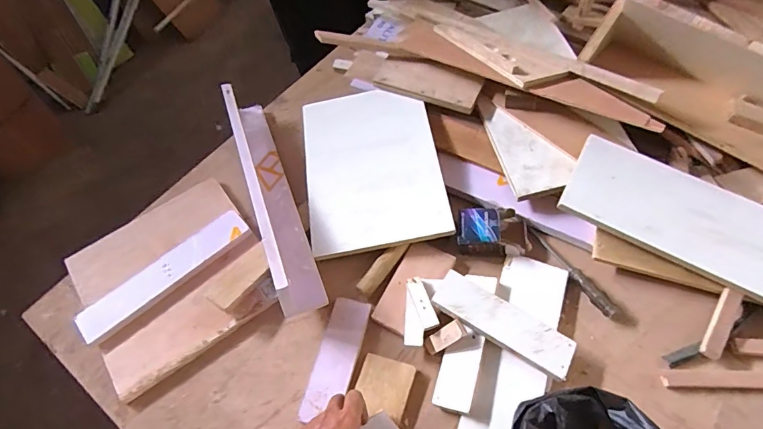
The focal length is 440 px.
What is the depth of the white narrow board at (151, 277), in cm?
77.8
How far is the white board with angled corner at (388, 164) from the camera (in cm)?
85.1
